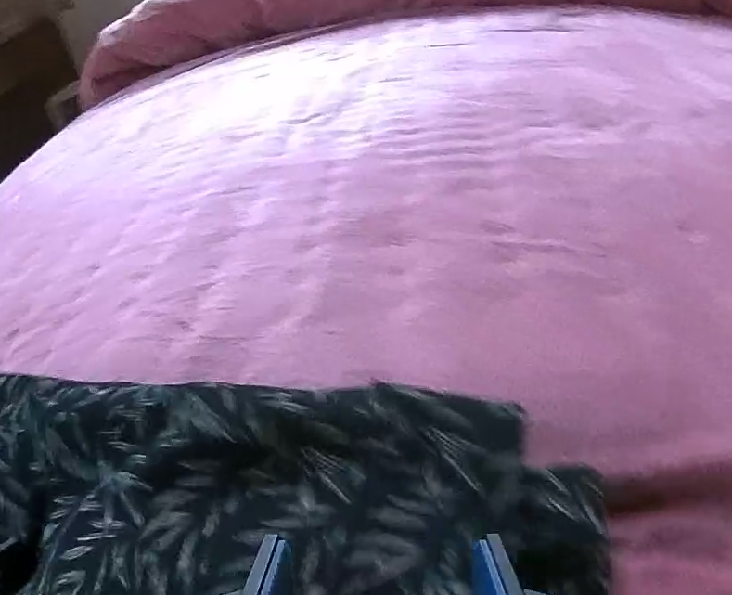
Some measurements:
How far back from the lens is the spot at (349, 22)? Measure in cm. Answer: 92.3 cm
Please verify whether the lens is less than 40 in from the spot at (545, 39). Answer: yes
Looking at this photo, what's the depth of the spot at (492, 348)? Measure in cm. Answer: 21.1 cm
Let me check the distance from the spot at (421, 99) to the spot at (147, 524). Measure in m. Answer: 0.416 m
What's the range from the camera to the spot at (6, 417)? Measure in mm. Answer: 183 mm
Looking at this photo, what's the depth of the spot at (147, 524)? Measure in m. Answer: 0.141 m
